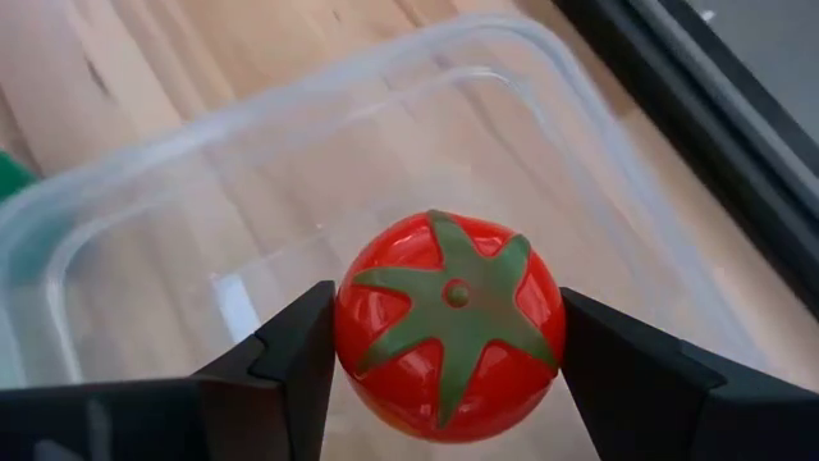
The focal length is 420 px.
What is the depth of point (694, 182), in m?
0.19
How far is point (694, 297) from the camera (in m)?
0.17
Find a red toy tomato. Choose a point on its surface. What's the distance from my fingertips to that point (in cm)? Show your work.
Where the fingertips would meet: at (447, 305), depth ≈ 10.9 cm
Red toy tomato: at (451, 315), depth ≈ 8.5 cm
Ahead = object depth - fingertip depth = 8.5 - 10.9 = -2.4 cm
Right of the fingertips ≈ -0.2 cm
Down from the fingertips ≈ -0.2 cm
Total distance = √(ahead² + right² + down²) = √((-2.4)² + (-0.2)² + (-0.2)²) = 2.4 cm
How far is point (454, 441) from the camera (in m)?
0.09
